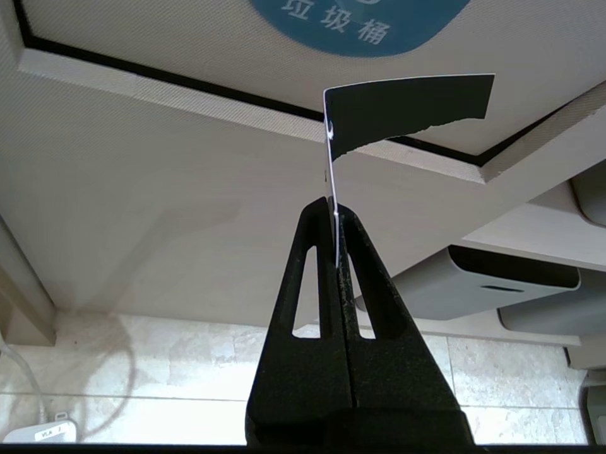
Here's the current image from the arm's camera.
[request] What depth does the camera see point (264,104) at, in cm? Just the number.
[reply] 23.0
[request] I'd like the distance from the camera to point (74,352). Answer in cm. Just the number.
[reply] 64.1
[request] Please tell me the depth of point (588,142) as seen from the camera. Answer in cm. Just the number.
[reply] 25.1
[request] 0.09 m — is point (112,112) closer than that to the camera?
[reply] no
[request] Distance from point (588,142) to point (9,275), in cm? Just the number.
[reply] 51.8
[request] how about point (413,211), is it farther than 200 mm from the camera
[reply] yes
